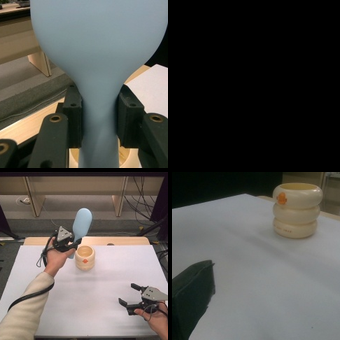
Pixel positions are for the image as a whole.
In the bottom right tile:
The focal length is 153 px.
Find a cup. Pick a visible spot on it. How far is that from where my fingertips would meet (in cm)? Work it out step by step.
Where the fingertips would meet: pixel (280, 264), depth ≈ 11.2 cm
Cup: pixel (297, 210), depth ≈ 29.5 cm
Forward = object depth - fingertip depth = 29.5 - 11.2 = 18.3 cm
Right of the fingertips ≈ 4.8 cm
Down from the fingertips ≈ -9.5 cm
Distance = √(forward² + right² + down²) = √(18.3² + 4.8² + (-9.5)²) = 21.2 cm
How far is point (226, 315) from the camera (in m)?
0.179
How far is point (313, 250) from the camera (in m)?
0.295
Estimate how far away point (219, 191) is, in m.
0.872
